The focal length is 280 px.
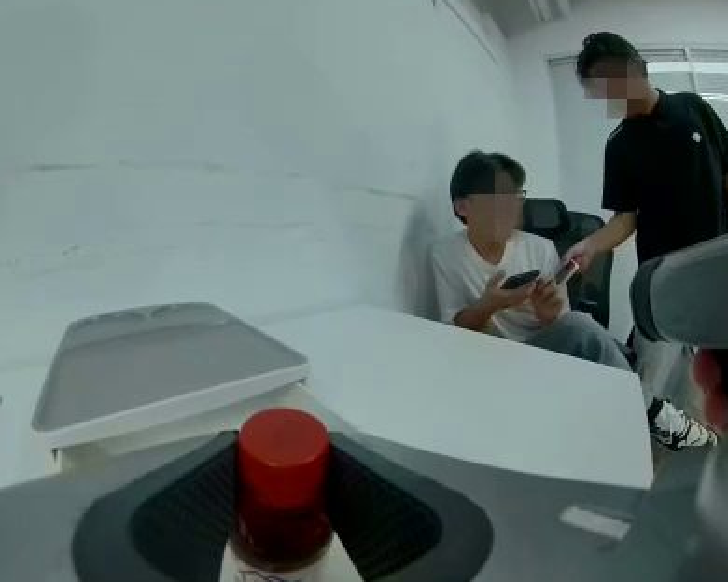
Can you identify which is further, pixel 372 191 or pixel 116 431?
pixel 372 191

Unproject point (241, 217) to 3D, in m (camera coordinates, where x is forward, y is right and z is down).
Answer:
(0.488, -0.225, -0.143)

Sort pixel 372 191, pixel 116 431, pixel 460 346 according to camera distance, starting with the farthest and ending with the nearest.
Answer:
1. pixel 372 191
2. pixel 460 346
3. pixel 116 431

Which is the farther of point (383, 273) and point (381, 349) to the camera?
point (383, 273)

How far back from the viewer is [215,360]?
0.622 feet

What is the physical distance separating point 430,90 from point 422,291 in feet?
2.503

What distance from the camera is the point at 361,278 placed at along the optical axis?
77.3cm

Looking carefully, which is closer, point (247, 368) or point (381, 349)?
point (247, 368)

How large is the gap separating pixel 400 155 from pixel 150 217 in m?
0.734

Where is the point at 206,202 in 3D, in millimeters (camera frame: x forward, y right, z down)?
(430, -269, -162)

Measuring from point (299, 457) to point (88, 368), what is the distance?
195 mm

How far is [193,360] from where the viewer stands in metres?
0.183

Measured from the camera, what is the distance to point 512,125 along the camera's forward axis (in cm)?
191.7

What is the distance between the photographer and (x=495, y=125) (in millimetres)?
1592

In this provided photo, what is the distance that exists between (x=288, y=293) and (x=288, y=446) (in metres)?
0.535

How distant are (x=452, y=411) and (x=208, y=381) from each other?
25.6 cm

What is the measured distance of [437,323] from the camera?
624 mm

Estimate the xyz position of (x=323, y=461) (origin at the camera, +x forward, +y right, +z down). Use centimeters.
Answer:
(8.3, -1.1, 5.6)

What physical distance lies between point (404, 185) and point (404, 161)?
0.258ft

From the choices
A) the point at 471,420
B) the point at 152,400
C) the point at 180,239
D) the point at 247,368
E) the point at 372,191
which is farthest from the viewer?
the point at 372,191

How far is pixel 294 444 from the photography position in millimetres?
82

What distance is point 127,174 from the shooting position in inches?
12.61

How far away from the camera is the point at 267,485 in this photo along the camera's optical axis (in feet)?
0.243
